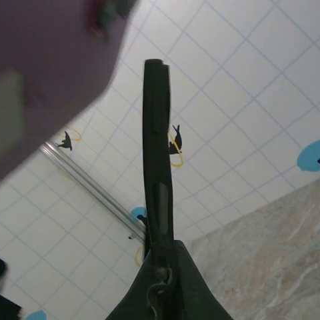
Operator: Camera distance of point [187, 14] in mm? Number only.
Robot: 454
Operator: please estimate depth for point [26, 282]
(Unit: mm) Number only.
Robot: 633
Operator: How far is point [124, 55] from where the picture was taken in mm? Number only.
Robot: 555
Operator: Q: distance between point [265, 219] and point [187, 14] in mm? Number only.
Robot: 416
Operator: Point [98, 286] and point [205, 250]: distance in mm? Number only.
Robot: 316
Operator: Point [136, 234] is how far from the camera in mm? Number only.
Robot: 842
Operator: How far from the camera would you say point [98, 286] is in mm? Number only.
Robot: 714
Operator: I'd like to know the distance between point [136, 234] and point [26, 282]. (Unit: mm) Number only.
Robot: 331
